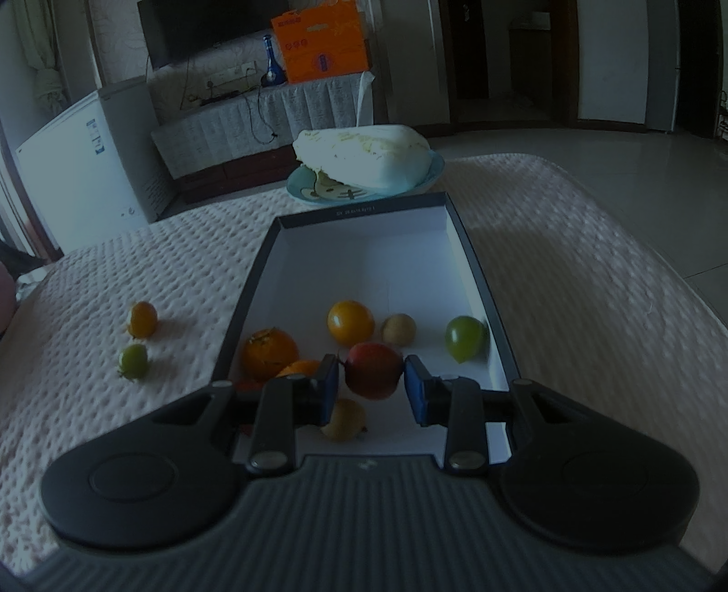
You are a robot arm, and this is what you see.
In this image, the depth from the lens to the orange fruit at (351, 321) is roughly 22.2 cm.
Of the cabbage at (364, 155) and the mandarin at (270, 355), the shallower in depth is the mandarin.
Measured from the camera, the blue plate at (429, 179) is 37.7 cm away.
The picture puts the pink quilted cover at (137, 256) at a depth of 41.5 cm.
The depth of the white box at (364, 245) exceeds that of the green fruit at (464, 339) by 12.6 cm.
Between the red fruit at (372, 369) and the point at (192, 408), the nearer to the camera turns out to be the point at (192, 408).
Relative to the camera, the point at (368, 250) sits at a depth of 32.3 cm.
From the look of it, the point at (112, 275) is 38.9 cm from the camera.
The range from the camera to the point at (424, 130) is 198.6 cm.
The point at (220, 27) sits 140.7 cm from the camera.
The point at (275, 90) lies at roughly 143.0 cm from the camera.
